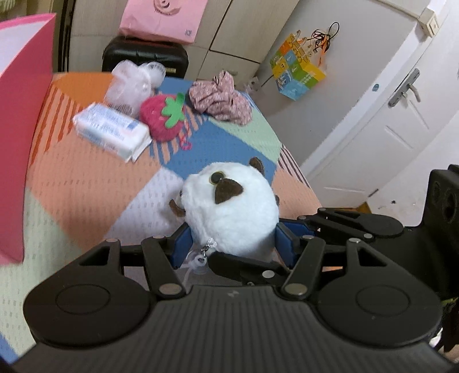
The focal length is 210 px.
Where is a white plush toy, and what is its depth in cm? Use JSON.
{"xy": [229, 207], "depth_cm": 13.1}
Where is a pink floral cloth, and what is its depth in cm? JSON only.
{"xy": [221, 97], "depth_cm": 28.1}
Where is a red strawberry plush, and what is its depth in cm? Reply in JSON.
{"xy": [165, 116], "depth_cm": 22.3}
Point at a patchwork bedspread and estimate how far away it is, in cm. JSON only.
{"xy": [86, 184], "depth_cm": 16.7}
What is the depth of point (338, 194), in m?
1.216
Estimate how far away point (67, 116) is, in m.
0.196
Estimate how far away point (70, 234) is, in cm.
13.4
